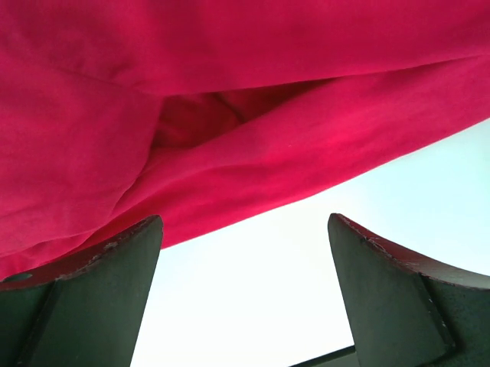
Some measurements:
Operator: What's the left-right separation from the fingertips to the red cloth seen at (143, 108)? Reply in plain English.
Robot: The lateral move that lines the hand up with the red cloth is 2.2 inches to the left.
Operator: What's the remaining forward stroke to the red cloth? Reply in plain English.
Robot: For the fingertips to be even with the red cloth, the arm must advance 2.3 inches.
